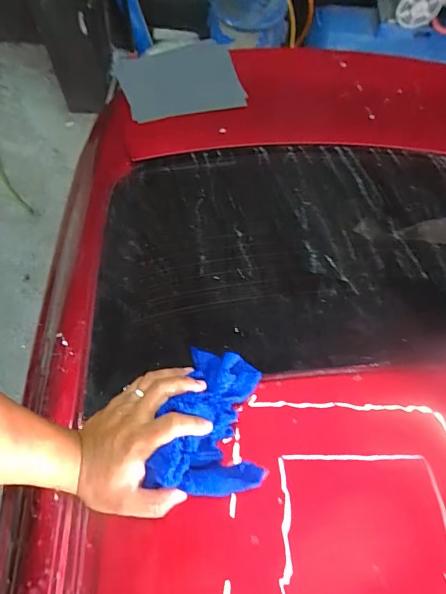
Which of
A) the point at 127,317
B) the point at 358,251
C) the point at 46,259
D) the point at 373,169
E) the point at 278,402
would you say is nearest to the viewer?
the point at 278,402

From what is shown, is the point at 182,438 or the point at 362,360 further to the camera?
the point at 362,360

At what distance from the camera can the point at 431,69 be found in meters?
1.069

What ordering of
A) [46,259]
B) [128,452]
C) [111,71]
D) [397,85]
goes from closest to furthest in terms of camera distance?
[128,452]
[397,85]
[46,259]
[111,71]

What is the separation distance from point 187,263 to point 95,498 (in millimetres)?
354

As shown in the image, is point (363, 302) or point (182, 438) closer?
point (182, 438)

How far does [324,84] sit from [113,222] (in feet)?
2.221

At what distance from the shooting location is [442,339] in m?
0.530

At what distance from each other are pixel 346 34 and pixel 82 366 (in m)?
2.397

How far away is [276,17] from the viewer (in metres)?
2.033

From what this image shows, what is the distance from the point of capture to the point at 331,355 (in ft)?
1.658

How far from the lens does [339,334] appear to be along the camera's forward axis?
20.81 inches

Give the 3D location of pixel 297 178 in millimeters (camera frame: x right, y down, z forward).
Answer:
(170, -271, 904)

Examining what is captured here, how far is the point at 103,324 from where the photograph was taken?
1.870ft

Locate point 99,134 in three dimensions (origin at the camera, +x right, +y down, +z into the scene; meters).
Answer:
(-0.270, -0.356, 0.869)

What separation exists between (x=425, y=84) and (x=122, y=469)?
46.96 inches

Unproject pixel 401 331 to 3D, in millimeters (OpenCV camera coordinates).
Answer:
(242, 47, 539)

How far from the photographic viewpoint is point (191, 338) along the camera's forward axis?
529 mm

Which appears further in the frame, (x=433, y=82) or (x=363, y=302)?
(x=433, y=82)

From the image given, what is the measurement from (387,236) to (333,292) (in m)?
0.178

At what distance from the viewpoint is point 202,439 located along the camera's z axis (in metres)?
0.421

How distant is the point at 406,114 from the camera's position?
1033mm

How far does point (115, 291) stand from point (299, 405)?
1.060ft
